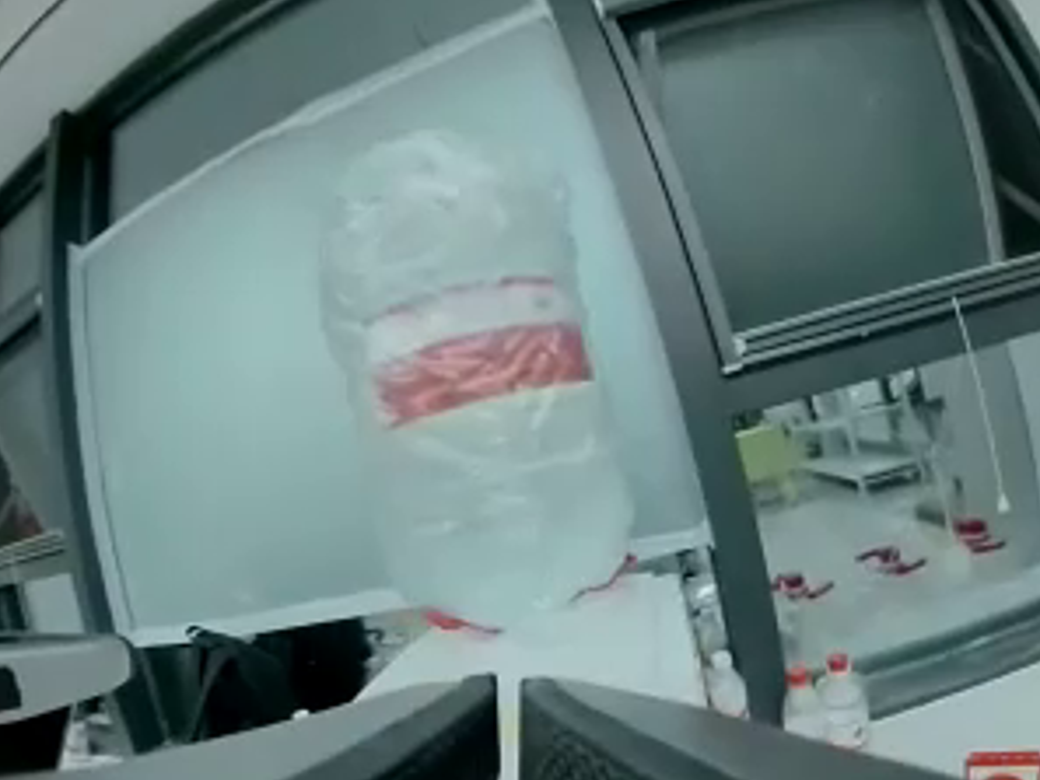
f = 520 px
Give me the width of the bottle at <446, 264>, please. I need it in cm.
21.6 centimetres

How long does the bottle at <446, 264> measure from end to end? I need it in cm.
45.2 centimetres

Give the depth of the bottle at <446, 264> relative to the camera. I need it in cm.
43.7 centimetres

